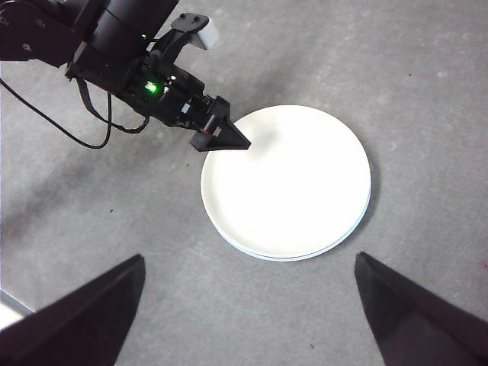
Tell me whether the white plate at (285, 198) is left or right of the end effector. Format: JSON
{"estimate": "right"}
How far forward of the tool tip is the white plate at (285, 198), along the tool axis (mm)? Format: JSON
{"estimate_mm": 290}
